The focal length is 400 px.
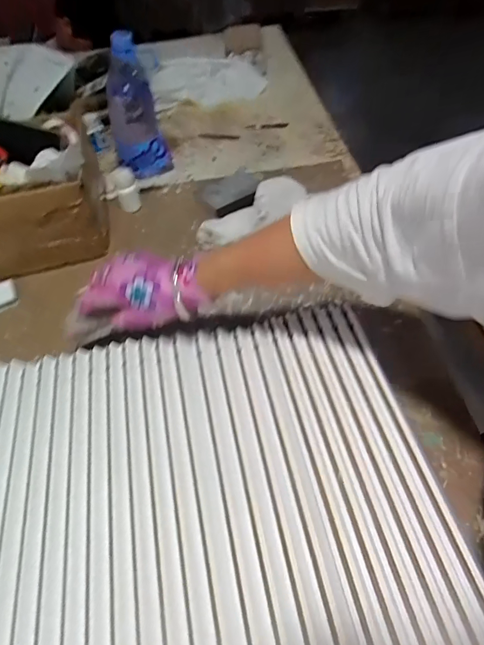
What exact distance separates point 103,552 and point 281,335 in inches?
10.59

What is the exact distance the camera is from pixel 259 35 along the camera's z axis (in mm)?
1288

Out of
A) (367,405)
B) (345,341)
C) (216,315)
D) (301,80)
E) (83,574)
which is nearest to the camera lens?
(83,574)

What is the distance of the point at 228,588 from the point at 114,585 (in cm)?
9.2

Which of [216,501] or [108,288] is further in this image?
[108,288]

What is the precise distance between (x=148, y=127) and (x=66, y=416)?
0.581m

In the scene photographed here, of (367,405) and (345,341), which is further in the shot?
(345,341)

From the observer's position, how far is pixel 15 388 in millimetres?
442

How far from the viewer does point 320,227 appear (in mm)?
346

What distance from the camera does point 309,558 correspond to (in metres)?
0.331

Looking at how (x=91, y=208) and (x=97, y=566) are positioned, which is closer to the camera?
(x=97, y=566)

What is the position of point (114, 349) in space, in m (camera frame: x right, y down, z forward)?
(-0.149, 0.032, 0.470)

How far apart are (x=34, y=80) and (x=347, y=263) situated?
87.4 cm

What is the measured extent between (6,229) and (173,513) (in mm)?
446

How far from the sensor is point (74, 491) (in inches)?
14.46

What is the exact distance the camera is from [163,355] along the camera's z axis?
1.505ft

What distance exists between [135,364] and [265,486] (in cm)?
19.8

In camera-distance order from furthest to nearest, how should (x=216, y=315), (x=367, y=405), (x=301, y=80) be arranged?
(x=301, y=80) > (x=216, y=315) > (x=367, y=405)

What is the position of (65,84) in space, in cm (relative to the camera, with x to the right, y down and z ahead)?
(-42.9, -57.6, 97.6)

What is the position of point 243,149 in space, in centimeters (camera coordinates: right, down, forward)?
(0.2, -36.6, 84.7)

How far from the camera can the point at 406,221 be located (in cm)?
29.1

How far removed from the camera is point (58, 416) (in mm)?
418

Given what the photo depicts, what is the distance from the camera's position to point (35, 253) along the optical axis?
0.591 metres
